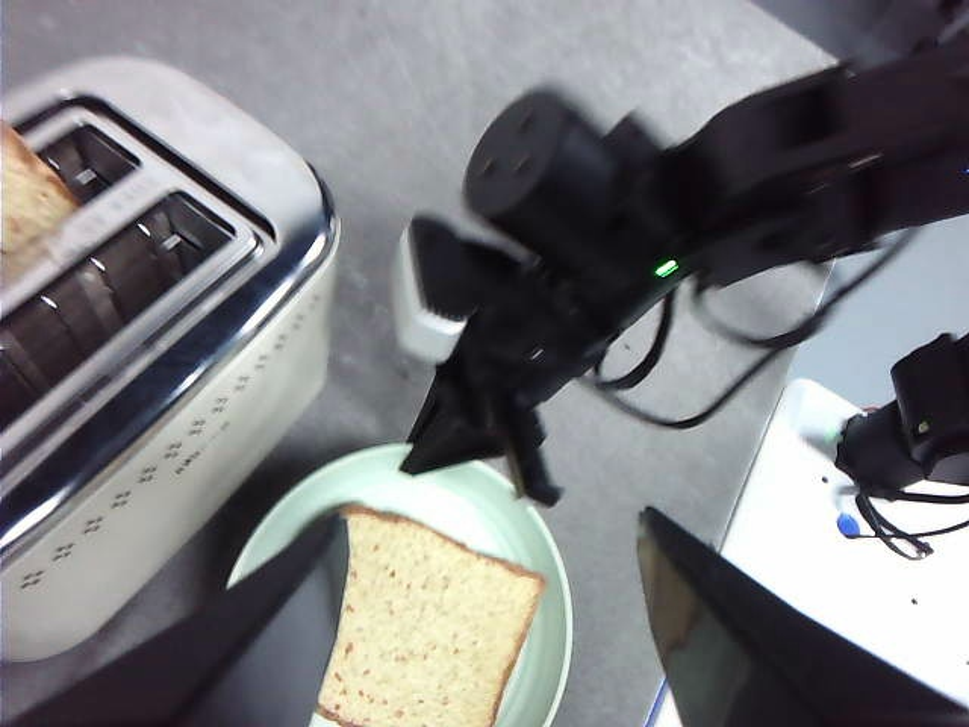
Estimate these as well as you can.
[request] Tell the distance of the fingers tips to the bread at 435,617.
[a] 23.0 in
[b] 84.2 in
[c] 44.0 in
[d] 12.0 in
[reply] d
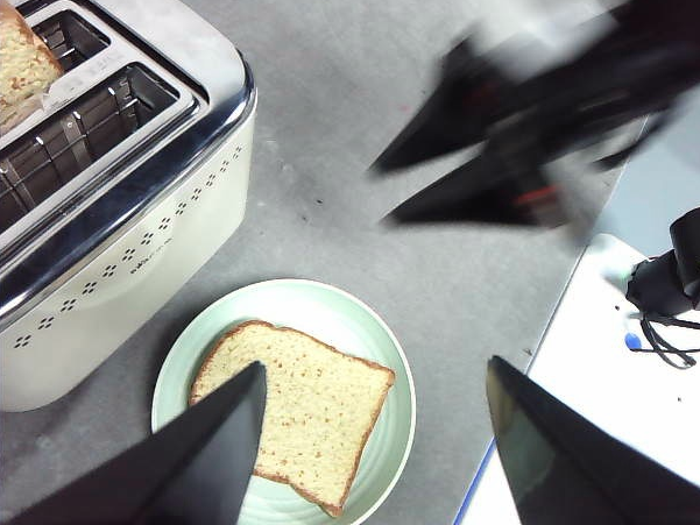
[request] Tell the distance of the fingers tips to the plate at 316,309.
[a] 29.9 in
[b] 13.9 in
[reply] b
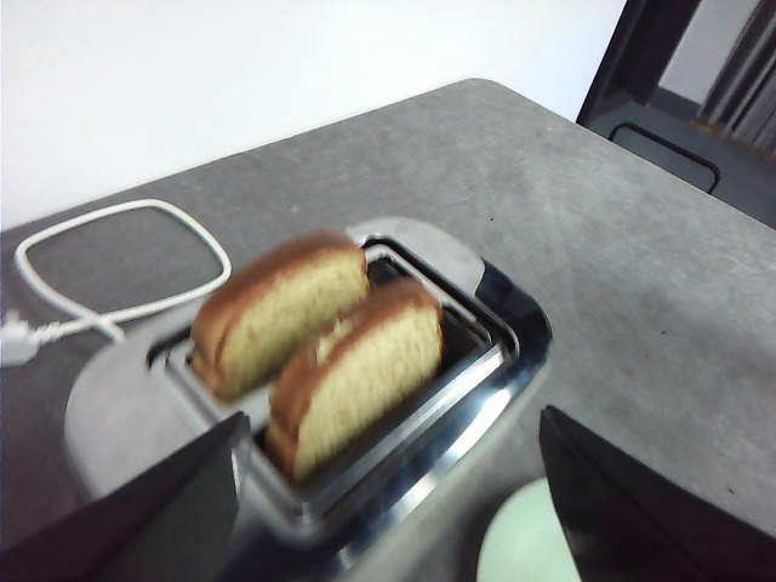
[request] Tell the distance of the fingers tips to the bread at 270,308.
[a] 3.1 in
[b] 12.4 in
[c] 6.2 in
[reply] c
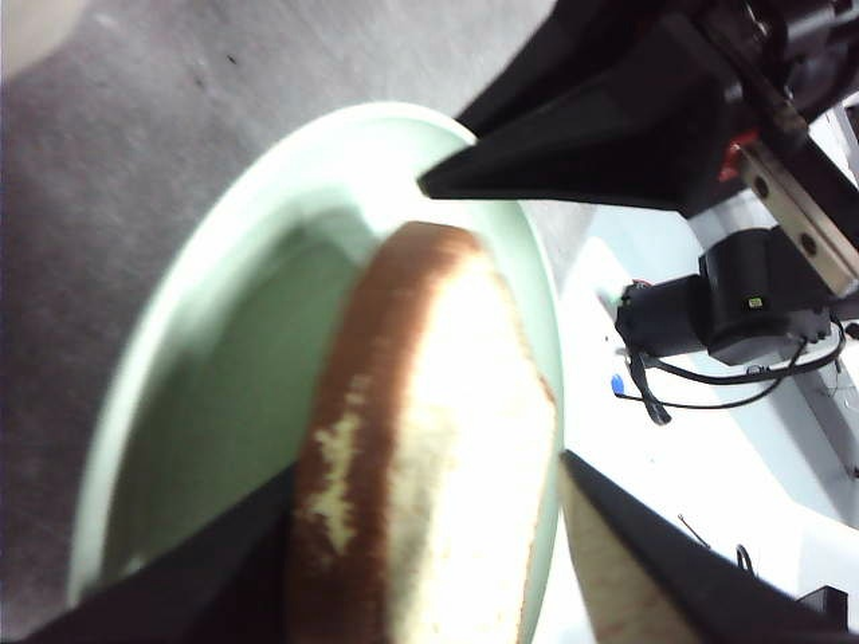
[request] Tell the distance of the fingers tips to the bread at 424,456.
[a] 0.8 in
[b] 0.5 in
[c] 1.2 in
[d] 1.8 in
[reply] c
